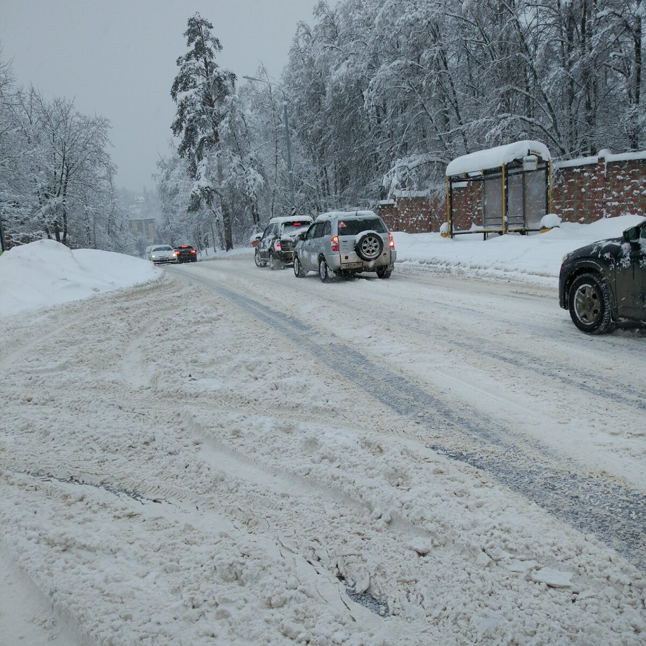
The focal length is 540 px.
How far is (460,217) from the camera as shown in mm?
23344

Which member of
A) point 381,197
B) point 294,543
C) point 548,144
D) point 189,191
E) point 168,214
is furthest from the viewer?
point 168,214

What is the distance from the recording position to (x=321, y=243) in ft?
47.6

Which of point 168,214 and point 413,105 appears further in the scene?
point 168,214

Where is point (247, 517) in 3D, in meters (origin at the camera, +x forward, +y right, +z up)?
(2.97, -0.42, -1.07)

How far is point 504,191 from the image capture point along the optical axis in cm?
1914

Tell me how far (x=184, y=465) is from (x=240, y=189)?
3969 centimetres

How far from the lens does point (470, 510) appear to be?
290 centimetres

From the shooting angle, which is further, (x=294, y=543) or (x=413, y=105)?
(x=413, y=105)

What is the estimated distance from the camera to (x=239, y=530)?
2.83m

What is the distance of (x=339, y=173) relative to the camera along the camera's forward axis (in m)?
39.8

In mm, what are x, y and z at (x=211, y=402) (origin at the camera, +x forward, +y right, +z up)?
(4785, -994, -711)

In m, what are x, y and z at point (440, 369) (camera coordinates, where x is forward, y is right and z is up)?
(5.56, 1.21, -0.48)

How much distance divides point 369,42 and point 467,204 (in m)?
13.8

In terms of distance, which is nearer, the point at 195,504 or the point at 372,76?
the point at 195,504

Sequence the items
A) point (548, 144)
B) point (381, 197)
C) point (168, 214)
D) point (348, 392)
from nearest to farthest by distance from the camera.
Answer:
point (348, 392) < point (548, 144) < point (381, 197) < point (168, 214)

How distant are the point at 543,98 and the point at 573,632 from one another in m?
25.1

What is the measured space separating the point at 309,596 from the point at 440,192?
25097mm

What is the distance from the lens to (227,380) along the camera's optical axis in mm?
5398

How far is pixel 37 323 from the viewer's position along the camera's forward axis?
9.12 metres

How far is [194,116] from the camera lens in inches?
1625

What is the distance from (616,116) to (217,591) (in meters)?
26.4

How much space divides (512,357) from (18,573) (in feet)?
16.0
